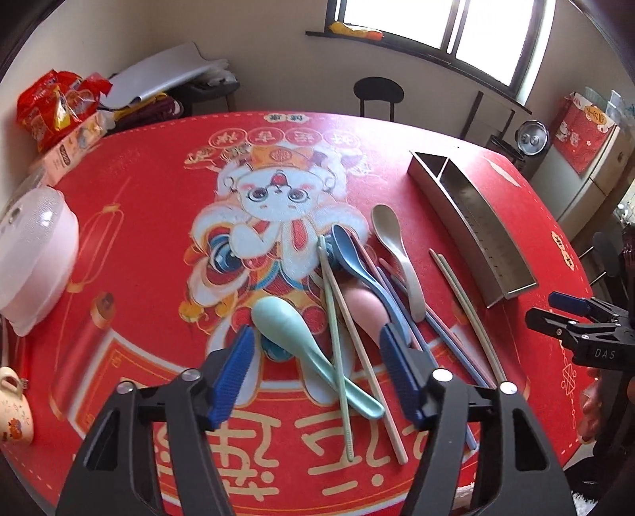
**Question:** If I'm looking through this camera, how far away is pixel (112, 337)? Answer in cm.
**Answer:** 17.8cm

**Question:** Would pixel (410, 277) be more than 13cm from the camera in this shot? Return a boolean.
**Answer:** true

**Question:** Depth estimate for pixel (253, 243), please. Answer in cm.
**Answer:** 26.3cm

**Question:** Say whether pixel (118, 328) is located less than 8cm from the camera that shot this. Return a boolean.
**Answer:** false

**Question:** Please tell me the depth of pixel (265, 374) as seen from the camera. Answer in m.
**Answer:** 0.188m

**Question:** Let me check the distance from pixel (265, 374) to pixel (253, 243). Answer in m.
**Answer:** 0.139m

